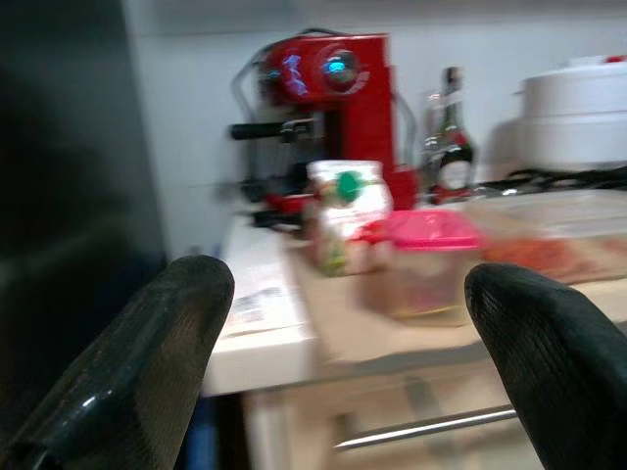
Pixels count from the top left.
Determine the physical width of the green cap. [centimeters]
2.5 cm

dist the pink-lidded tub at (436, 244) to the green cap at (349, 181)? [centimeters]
13.4 cm

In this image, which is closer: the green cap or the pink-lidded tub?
the pink-lidded tub

